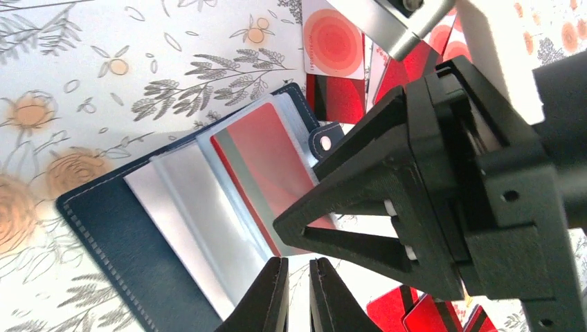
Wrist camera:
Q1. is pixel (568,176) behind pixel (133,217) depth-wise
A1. No

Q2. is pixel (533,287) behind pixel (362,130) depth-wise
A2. No

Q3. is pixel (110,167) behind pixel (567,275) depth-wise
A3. Yes

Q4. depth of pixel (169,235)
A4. Approx. 17.2 centimetres

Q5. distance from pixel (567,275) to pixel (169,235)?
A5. Approx. 17.1 centimetres

